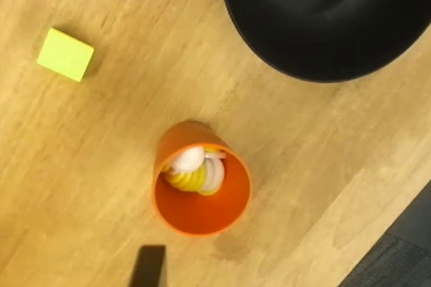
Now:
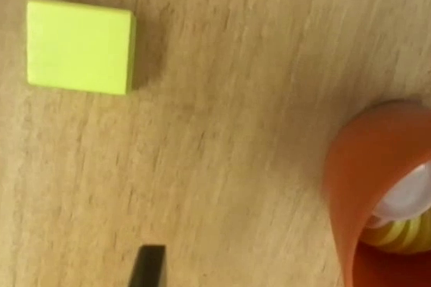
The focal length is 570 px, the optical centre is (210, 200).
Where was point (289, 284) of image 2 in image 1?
[125, 196]
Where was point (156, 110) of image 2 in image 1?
[87, 91]
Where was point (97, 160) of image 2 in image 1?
[49, 105]
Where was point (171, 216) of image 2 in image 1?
[77, 144]
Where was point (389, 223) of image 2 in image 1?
[178, 173]
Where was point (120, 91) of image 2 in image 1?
[78, 80]
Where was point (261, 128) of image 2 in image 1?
[134, 115]
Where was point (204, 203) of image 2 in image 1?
[96, 142]
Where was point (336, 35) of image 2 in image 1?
[179, 84]
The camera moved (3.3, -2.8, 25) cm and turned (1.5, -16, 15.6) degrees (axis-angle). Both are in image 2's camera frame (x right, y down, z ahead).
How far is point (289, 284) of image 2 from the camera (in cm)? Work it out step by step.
Same point in image 1: (125, 196)
Lens distortion: small
Corrected for the turn = (125, 196) rotated by (-1.5, 16, -15.6) degrees = (287, 212)
Shift in y = 212 - 284 = -72 px
Pixels from centre = 212 - 200 = 12 px
Depth = (focal length * move down - pixels from centre * move ahead) / shift = (570 * (-2.8) - 12 * 25) / (-72) = (-1596 - 300) / (-72) = -1896 / (-72) = 26.3 cm
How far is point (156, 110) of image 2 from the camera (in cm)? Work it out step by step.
Same point in image 1: (87, 91)
Lens distortion: small
Corrected for the turn = (87, 91) rotated by (-1.5, 16, -15.6) degrees = (224, 124)
Shift in x = 224 - 156 = 68 px
Pixels from centre = 224 - 210 = 14 px
Depth = (focal length * move right - pixels from centre * move ahead) / shift = (570 * 3.3 - 14 * 25) / 68 = (1881 - 350) / 68 = 1531 / 68 = 22.5 cm
